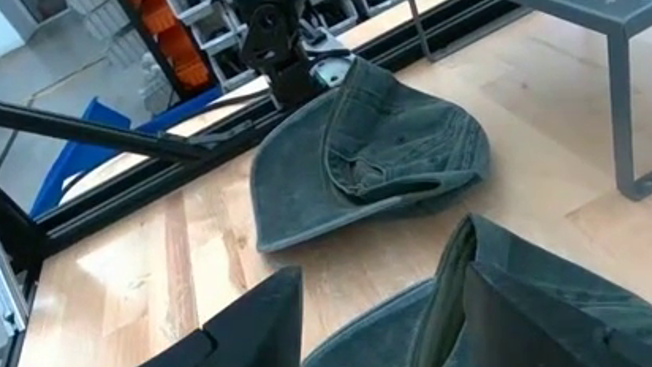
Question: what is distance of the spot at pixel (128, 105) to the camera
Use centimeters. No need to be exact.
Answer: 303 cm.

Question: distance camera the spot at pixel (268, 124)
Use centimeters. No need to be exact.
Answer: 60 cm.

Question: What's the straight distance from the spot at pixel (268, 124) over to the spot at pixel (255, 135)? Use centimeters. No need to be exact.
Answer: 2 cm.

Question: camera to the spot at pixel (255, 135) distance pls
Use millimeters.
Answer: 606 mm.

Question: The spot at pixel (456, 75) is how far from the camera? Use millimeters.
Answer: 559 mm.

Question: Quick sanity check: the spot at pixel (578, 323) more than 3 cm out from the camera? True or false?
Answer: True.

